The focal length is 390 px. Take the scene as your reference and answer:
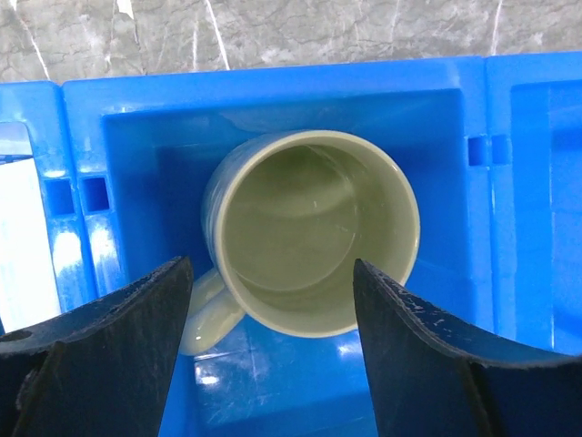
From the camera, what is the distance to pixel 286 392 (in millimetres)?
267

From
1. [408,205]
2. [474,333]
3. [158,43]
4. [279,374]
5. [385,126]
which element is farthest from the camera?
[279,374]

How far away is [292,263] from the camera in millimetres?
251

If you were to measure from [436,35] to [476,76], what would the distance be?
0.449 feet

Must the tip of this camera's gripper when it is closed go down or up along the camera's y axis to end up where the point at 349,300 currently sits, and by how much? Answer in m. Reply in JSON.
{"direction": "down", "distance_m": 0.023}

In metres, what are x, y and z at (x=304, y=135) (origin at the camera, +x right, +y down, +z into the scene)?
(0.005, -0.034, 0.160)

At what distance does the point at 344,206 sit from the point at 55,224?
6.46 inches

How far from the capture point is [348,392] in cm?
27.6

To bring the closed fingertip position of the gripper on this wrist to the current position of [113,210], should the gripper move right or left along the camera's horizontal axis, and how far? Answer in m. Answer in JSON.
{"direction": "left", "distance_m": 0.052}

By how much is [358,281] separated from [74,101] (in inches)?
4.33

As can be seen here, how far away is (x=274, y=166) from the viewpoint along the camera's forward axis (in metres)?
0.24

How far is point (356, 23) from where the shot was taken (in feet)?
0.83

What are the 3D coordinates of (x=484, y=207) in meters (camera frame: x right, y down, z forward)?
(0.078, -0.005, 0.158)

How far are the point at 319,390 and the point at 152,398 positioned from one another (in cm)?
18.8

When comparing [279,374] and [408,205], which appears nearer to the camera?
[408,205]

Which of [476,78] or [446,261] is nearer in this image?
[476,78]

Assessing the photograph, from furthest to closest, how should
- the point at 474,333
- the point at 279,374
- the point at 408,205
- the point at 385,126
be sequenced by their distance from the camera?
the point at 279,374 → the point at 385,126 → the point at 408,205 → the point at 474,333

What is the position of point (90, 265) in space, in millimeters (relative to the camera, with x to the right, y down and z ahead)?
(-68, 16, 131)

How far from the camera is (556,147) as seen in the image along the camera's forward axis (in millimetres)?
284

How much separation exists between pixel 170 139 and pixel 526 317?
0.29 meters

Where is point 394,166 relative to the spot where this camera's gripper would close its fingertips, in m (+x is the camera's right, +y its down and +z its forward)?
(0.052, -0.041, 0.020)

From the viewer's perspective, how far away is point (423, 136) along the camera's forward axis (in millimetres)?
180

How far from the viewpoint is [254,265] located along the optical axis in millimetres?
246

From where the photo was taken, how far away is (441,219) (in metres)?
0.17

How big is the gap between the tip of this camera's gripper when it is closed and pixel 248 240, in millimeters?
97

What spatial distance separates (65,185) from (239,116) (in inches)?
2.65
